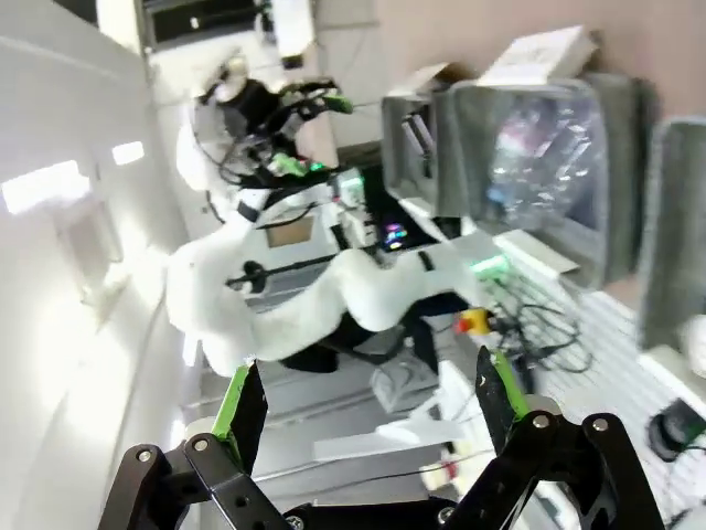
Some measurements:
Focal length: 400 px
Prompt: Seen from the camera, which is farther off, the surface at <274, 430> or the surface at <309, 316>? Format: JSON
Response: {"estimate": "surface at <274, 430>"}

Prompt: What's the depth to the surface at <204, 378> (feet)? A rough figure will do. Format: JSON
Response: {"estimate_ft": 13}

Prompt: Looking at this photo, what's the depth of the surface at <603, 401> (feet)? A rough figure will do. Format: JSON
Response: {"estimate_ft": 2}

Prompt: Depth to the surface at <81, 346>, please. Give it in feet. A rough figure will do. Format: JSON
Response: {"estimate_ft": 7}

